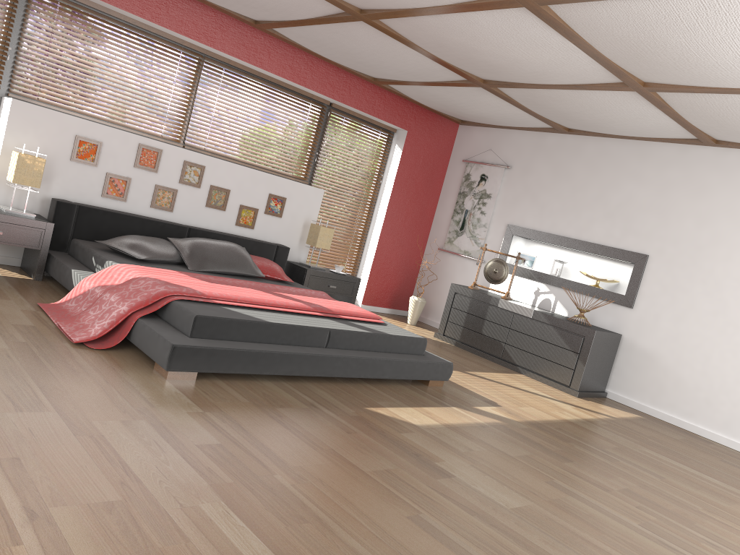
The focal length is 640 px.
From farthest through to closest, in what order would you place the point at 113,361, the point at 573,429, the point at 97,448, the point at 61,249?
the point at 61,249 > the point at 573,429 > the point at 113,361 > the point at 97,448

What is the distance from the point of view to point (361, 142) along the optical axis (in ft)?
23.2

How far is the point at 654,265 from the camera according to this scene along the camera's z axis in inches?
229

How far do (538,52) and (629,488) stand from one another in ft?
8.81

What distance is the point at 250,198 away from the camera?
6.00 metres

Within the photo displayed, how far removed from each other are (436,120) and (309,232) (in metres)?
2.24

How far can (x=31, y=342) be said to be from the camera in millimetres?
3176

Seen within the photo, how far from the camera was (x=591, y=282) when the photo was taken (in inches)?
256

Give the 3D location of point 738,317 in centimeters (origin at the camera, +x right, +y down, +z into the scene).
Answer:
(303, 33, 526)

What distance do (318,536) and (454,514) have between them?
26.3 inches

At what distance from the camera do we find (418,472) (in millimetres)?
2825

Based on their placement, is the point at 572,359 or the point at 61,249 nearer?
the point at 61,249

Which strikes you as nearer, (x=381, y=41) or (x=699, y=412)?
(x=381, y=41)

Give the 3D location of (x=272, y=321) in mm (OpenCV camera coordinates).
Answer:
(-564, 256, 3688)

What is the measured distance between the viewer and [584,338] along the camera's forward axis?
5610 millimetres

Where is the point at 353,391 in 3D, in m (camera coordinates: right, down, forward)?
(-0.10, 0.69, 3.86)

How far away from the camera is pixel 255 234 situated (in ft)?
20.1

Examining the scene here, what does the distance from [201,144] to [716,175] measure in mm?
4555

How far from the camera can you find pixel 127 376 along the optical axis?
3.07 meters

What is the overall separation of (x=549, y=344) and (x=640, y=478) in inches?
89.1

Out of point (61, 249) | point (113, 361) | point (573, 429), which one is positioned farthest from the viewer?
point (61, 249)

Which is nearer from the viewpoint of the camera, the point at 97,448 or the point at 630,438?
the point at 97,448

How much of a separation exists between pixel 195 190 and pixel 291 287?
138 cm
